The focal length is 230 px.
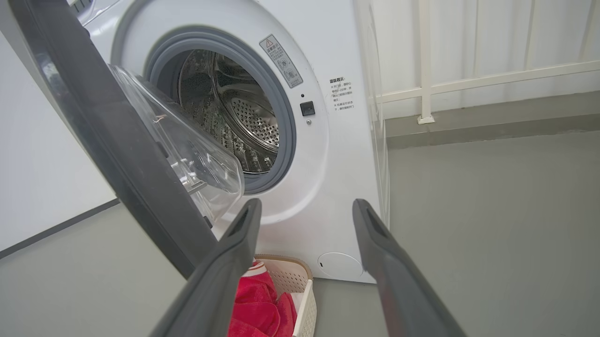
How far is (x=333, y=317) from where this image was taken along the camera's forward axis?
0.49 m

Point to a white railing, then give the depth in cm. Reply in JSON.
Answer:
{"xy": [468, 84], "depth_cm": 93.1}

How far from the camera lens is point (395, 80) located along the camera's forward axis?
0.98 meters

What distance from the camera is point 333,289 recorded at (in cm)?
54.9

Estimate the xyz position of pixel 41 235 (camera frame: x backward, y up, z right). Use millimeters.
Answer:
(-1349, -415, -1588)

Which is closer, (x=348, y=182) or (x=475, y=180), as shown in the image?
(x=348, y=182)

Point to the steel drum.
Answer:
(234, 117)

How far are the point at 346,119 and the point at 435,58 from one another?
859 millimetres

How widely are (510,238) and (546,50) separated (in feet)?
2.55

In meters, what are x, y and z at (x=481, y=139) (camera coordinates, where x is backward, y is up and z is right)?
(-0.923, 0.116, 0.747)

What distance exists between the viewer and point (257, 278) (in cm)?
49.9

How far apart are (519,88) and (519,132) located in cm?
22.9

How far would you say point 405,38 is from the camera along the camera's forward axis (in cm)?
89.1

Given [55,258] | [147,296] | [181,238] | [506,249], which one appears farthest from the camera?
[55,258]

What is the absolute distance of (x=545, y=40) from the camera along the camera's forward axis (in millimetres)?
782

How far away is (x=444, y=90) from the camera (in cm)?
96.1

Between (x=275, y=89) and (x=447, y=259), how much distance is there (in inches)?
21.48

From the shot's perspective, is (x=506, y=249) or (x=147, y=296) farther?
(x=147, y=296)

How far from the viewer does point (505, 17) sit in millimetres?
793
